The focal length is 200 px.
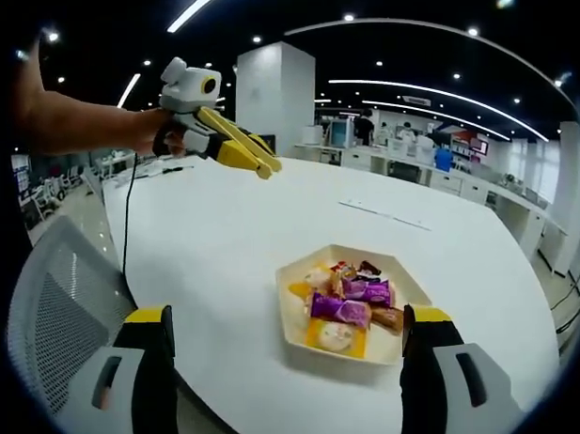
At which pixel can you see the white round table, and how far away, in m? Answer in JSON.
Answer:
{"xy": [209, 234], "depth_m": 0.415}

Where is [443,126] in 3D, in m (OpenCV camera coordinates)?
(4.890, -2.928, 4.418)

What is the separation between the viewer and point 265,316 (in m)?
0.231

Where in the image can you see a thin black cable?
(127,225)

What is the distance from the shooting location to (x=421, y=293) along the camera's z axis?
0.709 ft

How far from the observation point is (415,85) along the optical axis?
3.202 m

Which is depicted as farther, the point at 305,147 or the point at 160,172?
the point at 305,147

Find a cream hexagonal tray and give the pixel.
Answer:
[291, 316]

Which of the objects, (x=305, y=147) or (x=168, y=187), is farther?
(x=305, y=147)

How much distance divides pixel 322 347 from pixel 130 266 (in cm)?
36.7

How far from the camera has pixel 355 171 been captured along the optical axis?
1.094m

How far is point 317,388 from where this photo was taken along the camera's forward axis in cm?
14.0

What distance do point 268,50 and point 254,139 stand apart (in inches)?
128.47

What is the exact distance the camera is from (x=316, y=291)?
0.247 metres

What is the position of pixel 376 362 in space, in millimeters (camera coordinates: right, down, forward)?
(84, 141, 140)

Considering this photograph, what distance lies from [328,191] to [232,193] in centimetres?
34.8

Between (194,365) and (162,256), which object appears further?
(162,256)

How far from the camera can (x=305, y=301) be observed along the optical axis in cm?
24.6

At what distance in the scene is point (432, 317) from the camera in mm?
70

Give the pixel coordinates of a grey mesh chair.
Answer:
(58, 300)

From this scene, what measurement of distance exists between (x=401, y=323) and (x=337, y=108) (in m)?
6.437
